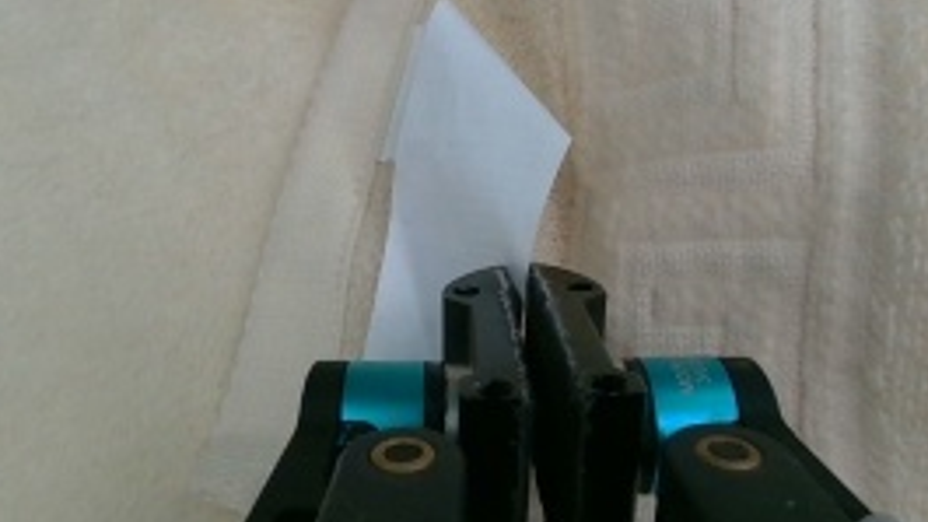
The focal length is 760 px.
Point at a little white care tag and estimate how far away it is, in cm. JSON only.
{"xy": [478, 145], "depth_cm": 12.6}
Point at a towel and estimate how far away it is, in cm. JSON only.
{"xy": [47, 85], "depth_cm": 15.6}
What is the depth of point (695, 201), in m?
0.132
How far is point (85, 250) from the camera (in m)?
0.137
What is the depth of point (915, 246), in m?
0.124
